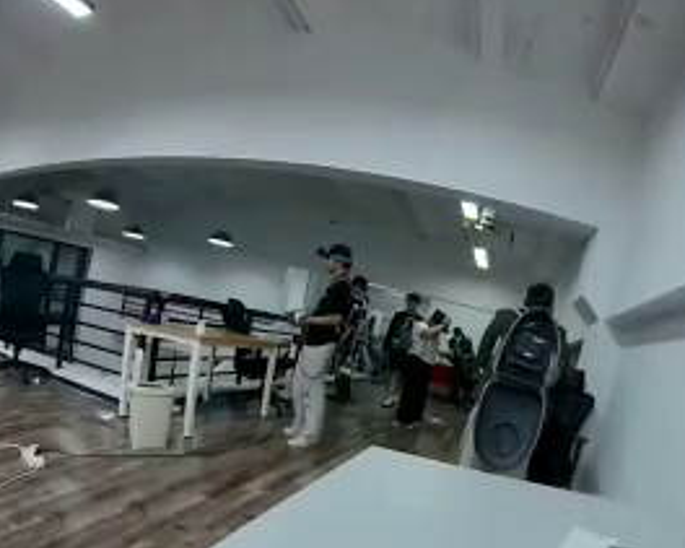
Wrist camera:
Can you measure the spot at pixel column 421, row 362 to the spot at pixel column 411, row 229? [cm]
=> I get 169.6 cm.
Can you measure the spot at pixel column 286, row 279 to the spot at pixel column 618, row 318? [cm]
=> I get 406.5 cm.
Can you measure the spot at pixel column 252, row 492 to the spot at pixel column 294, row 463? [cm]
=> I get 54.2 cm.
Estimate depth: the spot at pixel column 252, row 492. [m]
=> It's roughly 2.001 m from the lens.
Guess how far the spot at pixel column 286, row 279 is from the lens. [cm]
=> That's 530.1 cm.
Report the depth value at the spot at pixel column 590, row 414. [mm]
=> The camera is 1878 mm from the spot at pixel column 590, row 414.
